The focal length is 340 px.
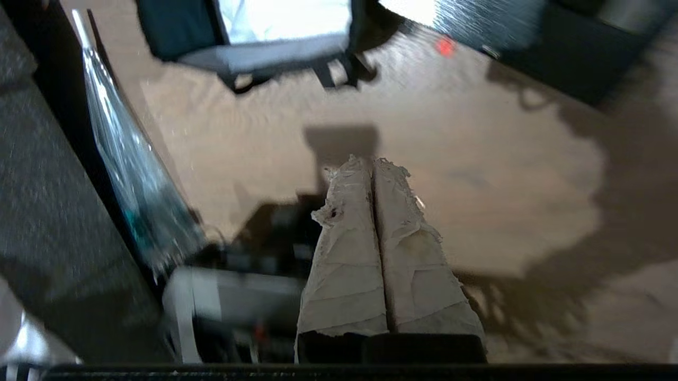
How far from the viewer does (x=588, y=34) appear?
0.34 m

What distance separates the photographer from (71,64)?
724 mm

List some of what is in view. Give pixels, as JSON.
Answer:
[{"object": "bag", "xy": [275, 52]}]

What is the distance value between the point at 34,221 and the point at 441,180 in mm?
763

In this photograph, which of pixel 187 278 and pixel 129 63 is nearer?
pixel 187 278

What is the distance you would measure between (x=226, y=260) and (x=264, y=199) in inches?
8.75

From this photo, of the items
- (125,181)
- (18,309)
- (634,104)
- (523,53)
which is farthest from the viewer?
(125,181)

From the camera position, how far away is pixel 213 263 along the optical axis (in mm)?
548

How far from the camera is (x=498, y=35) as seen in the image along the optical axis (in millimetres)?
362

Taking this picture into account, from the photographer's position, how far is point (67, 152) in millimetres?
696

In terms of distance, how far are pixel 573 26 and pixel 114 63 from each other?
2.657ft

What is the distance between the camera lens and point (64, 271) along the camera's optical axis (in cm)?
69.1

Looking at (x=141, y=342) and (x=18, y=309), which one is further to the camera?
(x=141, y=342)

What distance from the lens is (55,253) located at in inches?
26.57

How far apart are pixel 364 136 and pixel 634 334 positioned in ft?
2.08

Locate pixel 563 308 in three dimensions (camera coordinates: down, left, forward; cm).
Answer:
(22.2, -43.5, 65.9)

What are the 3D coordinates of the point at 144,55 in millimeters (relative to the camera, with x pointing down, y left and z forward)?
(-280, 393, 681)

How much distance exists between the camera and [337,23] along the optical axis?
1.745ft
